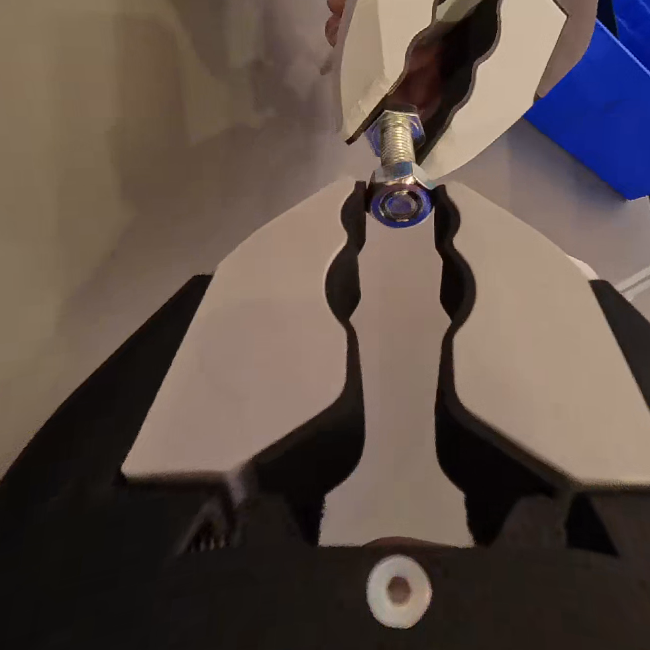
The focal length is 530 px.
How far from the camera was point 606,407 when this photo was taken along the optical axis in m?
0.07

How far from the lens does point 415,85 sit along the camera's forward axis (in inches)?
7.93

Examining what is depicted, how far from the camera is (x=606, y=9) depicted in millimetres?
401

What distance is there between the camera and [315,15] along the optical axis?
30.2 cm

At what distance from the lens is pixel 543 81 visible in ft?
0.53

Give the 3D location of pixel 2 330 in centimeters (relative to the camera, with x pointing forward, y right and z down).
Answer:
(19.2, -10.1, -0.2)

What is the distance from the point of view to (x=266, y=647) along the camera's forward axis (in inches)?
2.14

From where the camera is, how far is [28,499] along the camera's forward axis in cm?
7.2

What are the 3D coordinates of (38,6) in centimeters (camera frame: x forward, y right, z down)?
(21.6, -11.7, -13.2)

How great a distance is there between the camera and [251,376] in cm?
8.1

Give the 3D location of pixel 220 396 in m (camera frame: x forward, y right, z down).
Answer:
(0.079, -0.013, 0.009)

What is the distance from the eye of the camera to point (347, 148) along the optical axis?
292 mm

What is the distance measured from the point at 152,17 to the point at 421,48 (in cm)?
13.5
